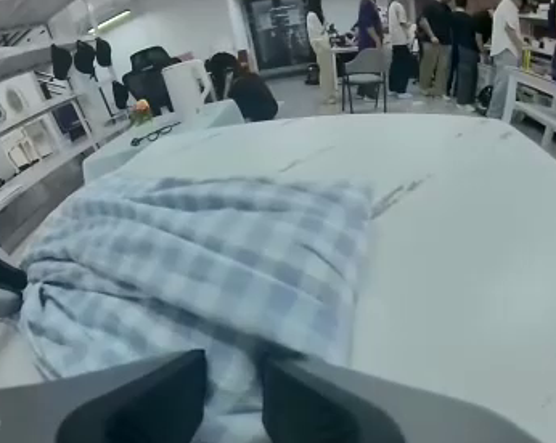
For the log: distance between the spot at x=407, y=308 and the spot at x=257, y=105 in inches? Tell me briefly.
The real-world distance between the spot at x=407, y=308 and the spot at x=257, y=105 is approximately 121.3 inches.

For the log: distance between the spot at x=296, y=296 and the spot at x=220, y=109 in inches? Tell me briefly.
The real-world distance between the spot at x=296, y=296 and the spot at x=220, y=109 is approximately 45.1 inches.

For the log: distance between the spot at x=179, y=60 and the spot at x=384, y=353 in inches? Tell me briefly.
The real-world distance between the spot at x=179, y=60 and the spot at x=384, y=353 is approximately 89.4 inches.

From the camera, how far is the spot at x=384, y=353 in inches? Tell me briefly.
The depth of the spot at x=384, y=353 is 4.3 inches.

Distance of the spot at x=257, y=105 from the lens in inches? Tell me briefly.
The distance from the camera to the spot at x=257, y=105 is 110.8 inches.

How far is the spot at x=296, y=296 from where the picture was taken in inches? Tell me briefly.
In this image, the depth of the spot at x=296, y=296 is roughly 4.3 inches.

